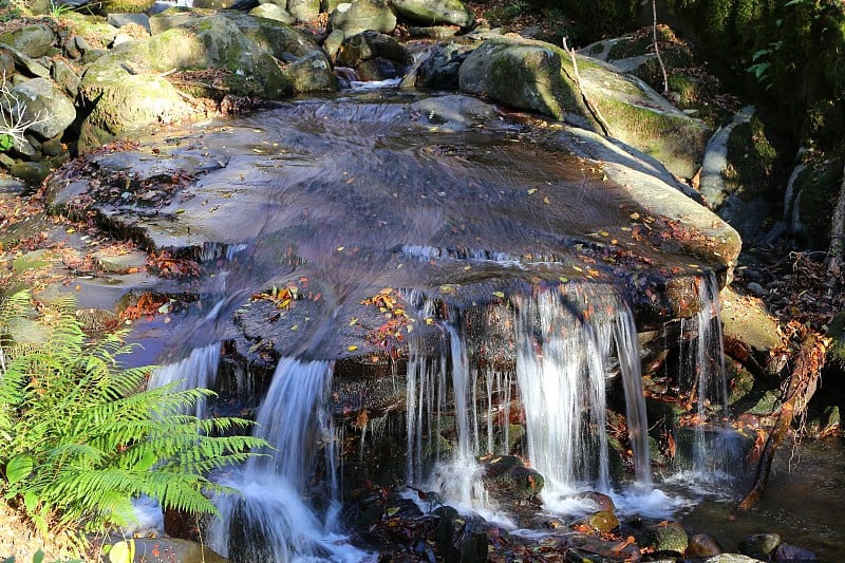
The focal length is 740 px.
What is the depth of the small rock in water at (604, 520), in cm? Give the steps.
Edge pixels: (586, 521), (619, 521)
Actual span ≈ 27.8 cm
Apparent span = 619 - 586 = 33 px
Distance = focal length · actual span / apparent span = 740 · 27.8 / 33 = 623.4 cm
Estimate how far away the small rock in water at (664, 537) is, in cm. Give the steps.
Edge pixels: (640, 537), (688, 537)
Actual span ≈ 38.8 cm
Apparent span = 688 - 640 = 48 px
Distance = focal length · actual span / apparent span = 740 · 38.8 / 48 = 598.2 cm
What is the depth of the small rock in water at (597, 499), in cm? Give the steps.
Edge pixels: (580, 492), (615, 510)
Actual span ≈ 35.8 cm
Apparent span = √((615 - 580)² + (510 - 492)²) = 39 px
Distance = focal length · actual span / apparent span = 740 · 35.8 / 39 = 679.3 cm
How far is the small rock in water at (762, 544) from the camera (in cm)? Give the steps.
Edge pixels: (739, 544), (780, 544)
Actual span ≈ 33.4 cm
Apparent span = 780 - 739 = 41 px
Distance = focal length · actual span / apparent span = 740 · 33.4 / 41 = 602.8 cm
